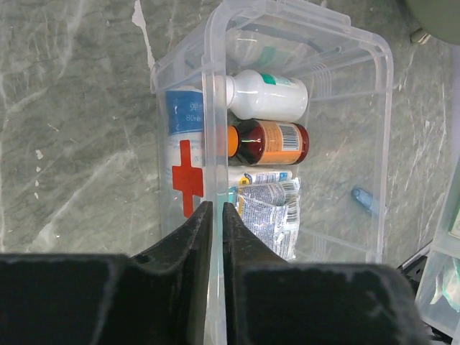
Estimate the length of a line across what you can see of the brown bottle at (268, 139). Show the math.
Physical size ~ 4.1 cm
Edge pixels: (268, 121), (268, 164)
Size in pixels = 164 - 121 = 43 px
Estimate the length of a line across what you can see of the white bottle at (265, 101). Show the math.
Physical size ~ 4.2 cm
Edge pixels: (265, 120), (267, 74)
Size in pixels = sqrt((267 - 265)**2 + (120 - 74)**2) = 46 px
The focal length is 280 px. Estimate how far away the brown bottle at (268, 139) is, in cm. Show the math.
Distance from the camera = focal length * physical size / size in pixels = 280 * 4.1 / 43 = 26.7 cm
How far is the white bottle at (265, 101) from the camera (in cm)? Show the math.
Distance from the camera = focal length * physical size / size in pixels = 280 * 4.2 / 46 = 25.6 cm
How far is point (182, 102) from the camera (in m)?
0.210
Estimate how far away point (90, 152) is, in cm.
22.4
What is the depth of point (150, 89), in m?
0.244
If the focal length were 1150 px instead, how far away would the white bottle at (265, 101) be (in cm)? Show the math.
Distance from the camera = focal length * physical size / size in pixels = 1150 * 4.2 / 46 = 105.0 cm
